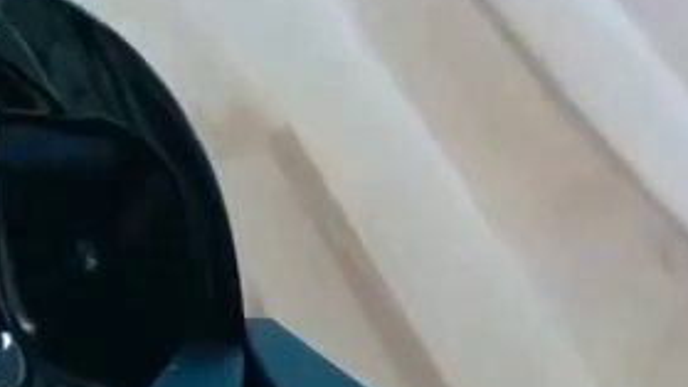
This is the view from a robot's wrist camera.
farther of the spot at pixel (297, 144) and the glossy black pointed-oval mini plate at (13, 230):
spot at pixel (297, 144)
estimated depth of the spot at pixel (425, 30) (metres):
0.337
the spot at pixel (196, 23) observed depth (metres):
0.340
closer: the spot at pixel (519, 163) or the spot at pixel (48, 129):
spot at pixel (48, 129)
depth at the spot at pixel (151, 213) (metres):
0.115
